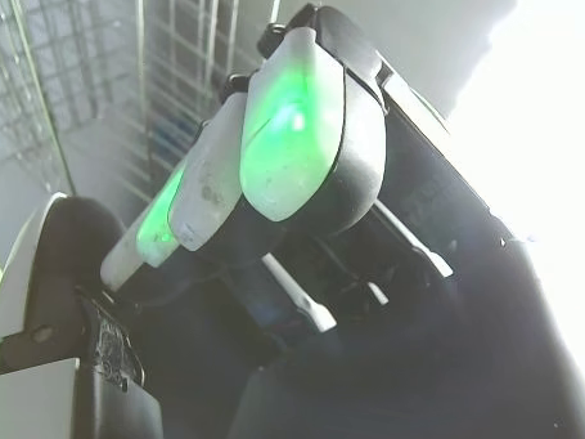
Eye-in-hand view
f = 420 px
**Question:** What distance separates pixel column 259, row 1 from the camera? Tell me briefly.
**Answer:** Pixel column 259, row 1 appears at a camera distance of 0.419 m.

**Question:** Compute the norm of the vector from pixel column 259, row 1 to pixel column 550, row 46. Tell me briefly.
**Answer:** Measured point to point, pixel column 259, row 1 and pixel column 550, row 46 are 0.271 m apart.

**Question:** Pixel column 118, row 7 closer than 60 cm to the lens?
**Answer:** yes

